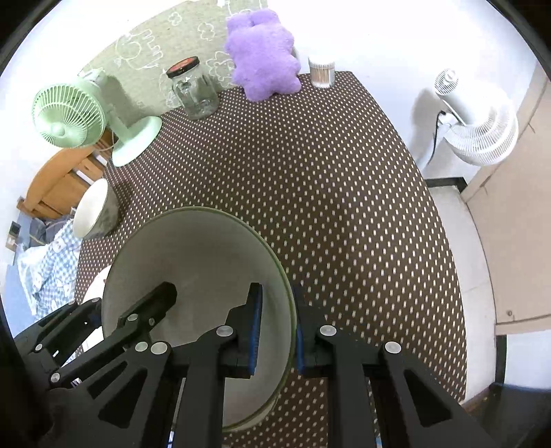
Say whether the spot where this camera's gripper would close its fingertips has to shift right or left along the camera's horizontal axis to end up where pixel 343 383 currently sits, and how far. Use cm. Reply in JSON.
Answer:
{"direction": "right", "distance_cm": 2.0}

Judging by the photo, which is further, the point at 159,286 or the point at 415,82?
the point at 415,82

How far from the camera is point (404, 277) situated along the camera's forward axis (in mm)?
216

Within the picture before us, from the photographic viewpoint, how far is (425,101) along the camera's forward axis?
459 mm

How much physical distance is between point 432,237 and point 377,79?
48.8 centimetres

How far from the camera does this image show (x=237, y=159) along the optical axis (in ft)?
1.075

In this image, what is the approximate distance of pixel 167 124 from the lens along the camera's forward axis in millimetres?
428

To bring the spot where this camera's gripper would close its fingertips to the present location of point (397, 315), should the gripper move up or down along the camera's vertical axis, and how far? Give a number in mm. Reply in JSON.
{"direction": "down", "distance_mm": 55}

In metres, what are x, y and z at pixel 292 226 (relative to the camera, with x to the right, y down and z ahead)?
(0.023, -0.011, 0.266)

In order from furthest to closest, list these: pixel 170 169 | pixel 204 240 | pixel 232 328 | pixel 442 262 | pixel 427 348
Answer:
pixel 170 169 > pixel 442 262 > pixel 427 348 > pixel 204 240 > pixel 232 328

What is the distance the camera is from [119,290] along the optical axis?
0.113 m

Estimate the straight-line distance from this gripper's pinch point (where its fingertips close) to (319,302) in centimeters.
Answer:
11.6

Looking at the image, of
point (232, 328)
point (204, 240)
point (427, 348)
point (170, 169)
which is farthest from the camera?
point (170, 169)

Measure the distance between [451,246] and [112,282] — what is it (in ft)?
4.164

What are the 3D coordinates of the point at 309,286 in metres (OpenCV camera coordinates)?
(0.041, 0.058, 0.235)

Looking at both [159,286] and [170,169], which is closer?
[159,286]

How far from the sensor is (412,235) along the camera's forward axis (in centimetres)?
23.2

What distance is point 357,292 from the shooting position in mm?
223

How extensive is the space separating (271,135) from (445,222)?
3.580 ft

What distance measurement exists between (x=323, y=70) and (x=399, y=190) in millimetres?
291

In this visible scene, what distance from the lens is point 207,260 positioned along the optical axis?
13.6 cm

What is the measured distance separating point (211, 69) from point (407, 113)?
0.617 meters

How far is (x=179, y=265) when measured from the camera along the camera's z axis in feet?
0.454

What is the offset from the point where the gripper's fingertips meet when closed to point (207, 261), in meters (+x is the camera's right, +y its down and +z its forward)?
(-0.046, -0.020, 0.007)

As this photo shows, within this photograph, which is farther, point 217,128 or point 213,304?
point 217,128

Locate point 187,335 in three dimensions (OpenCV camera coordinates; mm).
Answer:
(-65, 75, 138)

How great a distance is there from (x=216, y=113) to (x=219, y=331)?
45.5cm
